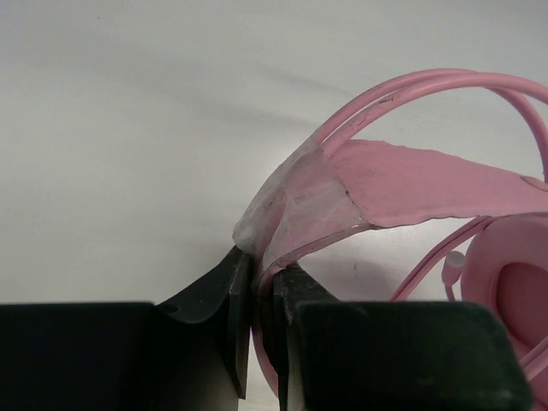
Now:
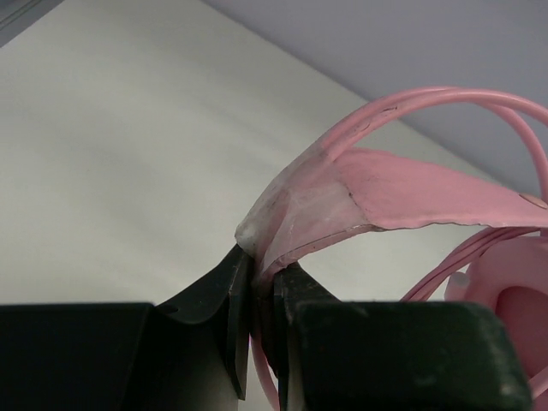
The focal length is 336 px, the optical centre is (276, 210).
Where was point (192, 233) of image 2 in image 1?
[236, 65]
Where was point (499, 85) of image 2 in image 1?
out of view
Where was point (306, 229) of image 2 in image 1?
moved
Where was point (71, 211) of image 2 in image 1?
[95, 62]
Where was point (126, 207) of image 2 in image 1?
[154, 48]
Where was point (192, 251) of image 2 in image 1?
[241, 85]
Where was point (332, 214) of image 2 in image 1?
moved
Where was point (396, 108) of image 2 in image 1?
moved
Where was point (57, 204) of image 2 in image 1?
[78, 57]
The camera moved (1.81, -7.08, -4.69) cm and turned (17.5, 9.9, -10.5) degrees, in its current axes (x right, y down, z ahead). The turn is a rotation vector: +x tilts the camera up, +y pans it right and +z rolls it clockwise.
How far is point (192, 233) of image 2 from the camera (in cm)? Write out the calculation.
In image 1: (236, 65)
Lens distortion: small
Without the rotation = (236, 65) rotated by (-17.5, -9.9, 10.5) degrees = (198, 163)
Shift in y = 163 - 233 = -70 px
Pixels from centre = 163 - 210 = -47 px
Depth = (focal length * move down - pixels from centre * move ahead) / shift = (336 * (-7.08) - (-47) * (-4.69)) / (-70) = (-2378.88 - 220.43) / (-70) = -2599.31 / (-70) = 37.1 cm
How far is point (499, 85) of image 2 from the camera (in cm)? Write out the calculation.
In image 1: out of view, so can't triangulate
Depth ~ 48.2 cm
